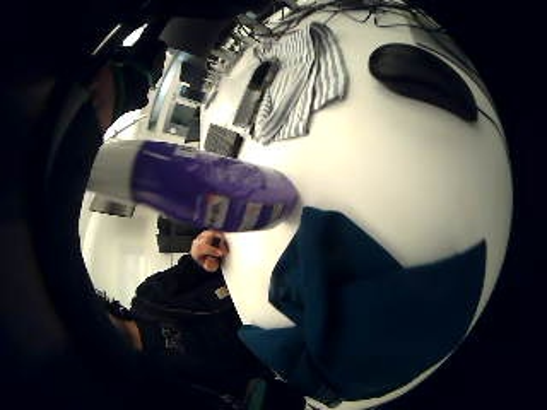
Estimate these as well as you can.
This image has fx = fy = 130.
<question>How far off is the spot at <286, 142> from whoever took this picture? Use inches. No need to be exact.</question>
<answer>That's 6in.</answer>
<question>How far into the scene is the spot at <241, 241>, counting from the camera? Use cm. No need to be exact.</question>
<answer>About 21cm.</answer>
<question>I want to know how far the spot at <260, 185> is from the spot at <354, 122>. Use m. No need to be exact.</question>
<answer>I'd say 0.10m.</answer>
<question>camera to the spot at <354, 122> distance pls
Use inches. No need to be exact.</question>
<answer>Estimated at 4in.</answer>
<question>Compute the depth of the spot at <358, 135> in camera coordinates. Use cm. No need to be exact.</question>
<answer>Approximately 9cm.</answer>
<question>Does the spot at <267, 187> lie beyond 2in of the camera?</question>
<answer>yes</answer>
